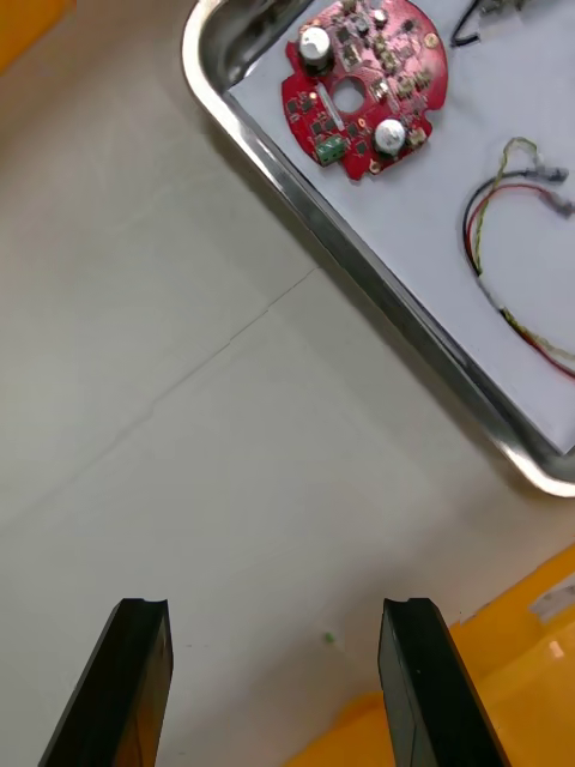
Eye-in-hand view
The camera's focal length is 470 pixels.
**Tapping the circuit board at pixel (398, 65) on its left edge sends it which way, toward the centre or away from the centre of the image?
(A) away from the centre (B) toward the centre**
A

**Where would the circuit board at pixel (398, 65) land, bottom or top, once the image is given a quarter-turn clockwise?
(A) top (B) bottom**
B

